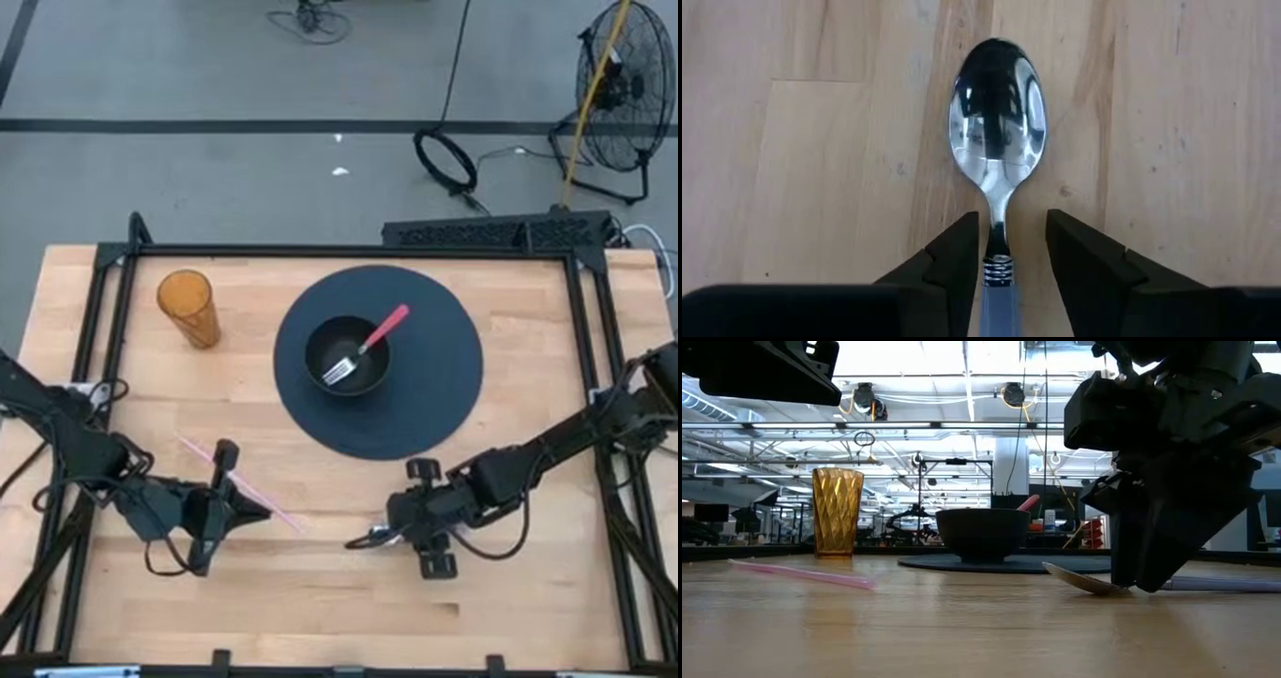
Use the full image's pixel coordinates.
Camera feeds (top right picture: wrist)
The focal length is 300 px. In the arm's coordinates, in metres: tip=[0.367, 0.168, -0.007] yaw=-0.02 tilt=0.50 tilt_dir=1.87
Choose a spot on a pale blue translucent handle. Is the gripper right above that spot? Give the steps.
Pale blue translucent handle: at (1000, 314)
Spot straight below the gripper: (1012, 221)
Gap right in the picture ~ -0.002 m
Gap up in the picture ~ -0.028 m
Picture right, in the arm's axes = (cos(yaw), sin(yaw)) = (cos(-0.02), sin(-0.02)) = (1.000, -0.020)
Picture up, in the arm's axes = (-sin(yaw), cos(yaw)) = (0.020, 1.000)
Move = gap right * picture right + gap up * picture up = -0.002 * (1.000, -0.020) + (-0.028) * (0.020, 1.000) = (-0.003, -0.028) m
New position = tip + move = (0.367, 0.168) + (-0.003, -0.028) = (0.364, 0.140) m
Length of the move = sqrt((-0.003)**2 + (-0.028)**2) = 0.028 m
Lined up (within 0.02 m)? 0.028 >= 0.02, so no
